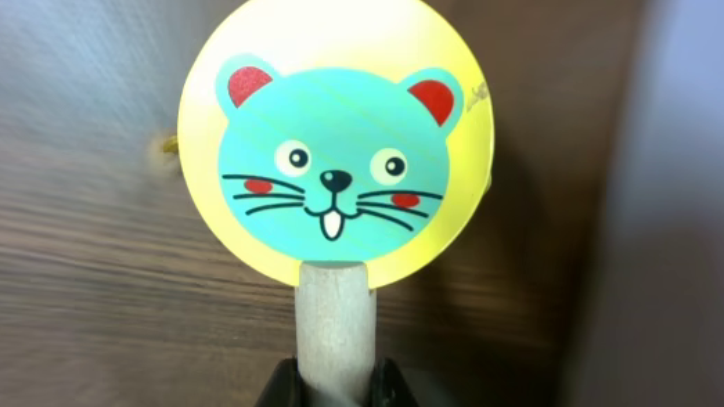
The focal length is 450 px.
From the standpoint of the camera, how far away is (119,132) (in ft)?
0.429

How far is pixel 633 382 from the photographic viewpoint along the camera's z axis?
0.163 m

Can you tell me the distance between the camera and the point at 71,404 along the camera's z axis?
145 millimetres

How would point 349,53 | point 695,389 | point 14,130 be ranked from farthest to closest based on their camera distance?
point 695,389 → point 14,130 → point 349,53

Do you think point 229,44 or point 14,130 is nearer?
point 229,44

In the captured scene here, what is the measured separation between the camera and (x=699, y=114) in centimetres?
13.4

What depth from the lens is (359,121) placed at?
0.073m

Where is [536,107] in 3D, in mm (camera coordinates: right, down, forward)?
(53, -29, 142)

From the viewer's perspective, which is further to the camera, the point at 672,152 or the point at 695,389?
the point at 695,389

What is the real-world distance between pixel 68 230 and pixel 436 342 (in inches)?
4.92

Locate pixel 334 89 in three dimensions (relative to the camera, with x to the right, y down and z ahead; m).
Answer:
(-0.004, -0.018, 0.072)

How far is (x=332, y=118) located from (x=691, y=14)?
121 mm

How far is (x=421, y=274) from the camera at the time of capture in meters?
0.148

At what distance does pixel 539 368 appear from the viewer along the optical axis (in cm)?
15.9

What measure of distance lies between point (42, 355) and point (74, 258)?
37 millimetres

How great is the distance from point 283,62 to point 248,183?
2.1cm

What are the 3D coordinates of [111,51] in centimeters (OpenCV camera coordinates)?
(-7.2, -4.3, 12.7)

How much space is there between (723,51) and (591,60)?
0.102 ft

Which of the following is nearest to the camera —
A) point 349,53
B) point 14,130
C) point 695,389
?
point 349,53

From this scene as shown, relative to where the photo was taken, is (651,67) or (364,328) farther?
(651,67)

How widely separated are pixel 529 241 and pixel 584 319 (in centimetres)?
3.6

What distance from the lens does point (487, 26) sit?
0.446 feet

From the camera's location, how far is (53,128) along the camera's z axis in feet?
0.423
